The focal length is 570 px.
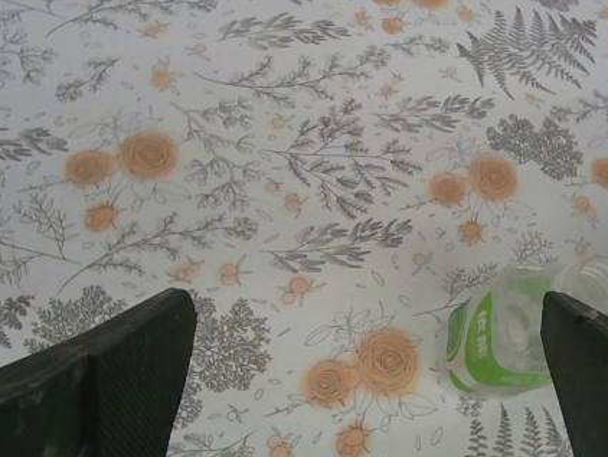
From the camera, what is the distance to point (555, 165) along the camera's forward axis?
1.475 ft

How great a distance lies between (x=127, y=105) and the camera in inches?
16.87

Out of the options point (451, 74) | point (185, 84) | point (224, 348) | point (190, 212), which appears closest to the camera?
point (224, 348)

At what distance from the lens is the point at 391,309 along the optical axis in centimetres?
38.7

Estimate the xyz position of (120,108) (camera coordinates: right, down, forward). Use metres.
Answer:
(-0.133, -0.087, 0.426)

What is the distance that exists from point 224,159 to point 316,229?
8.6cm

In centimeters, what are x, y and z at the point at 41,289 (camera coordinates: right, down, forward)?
(-16.4, 3.8, 37.0)

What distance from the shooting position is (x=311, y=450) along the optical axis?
34.7 cm

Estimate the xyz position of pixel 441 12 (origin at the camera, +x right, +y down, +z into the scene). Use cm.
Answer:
(12.5, -19.6, 50.1)

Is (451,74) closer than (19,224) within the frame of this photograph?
No

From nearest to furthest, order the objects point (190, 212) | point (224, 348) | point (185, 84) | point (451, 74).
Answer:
point (224, 348)
point (190, 212)
point (185, 84)
point (451, 74)

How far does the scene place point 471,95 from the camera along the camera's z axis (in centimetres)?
46.8

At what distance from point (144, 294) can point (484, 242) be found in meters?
0.243

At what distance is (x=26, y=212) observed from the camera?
389 mm

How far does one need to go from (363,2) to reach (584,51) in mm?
212

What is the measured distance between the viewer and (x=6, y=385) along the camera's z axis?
0.086 meters

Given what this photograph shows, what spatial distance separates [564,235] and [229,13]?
1.067 ft

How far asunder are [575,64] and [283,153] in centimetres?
29.1

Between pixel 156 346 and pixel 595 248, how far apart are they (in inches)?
15.62

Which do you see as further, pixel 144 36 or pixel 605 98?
pixel 605 98

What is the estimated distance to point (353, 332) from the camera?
37.8cm

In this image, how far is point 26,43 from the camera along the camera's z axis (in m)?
0.440

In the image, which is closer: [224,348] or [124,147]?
[224,348]
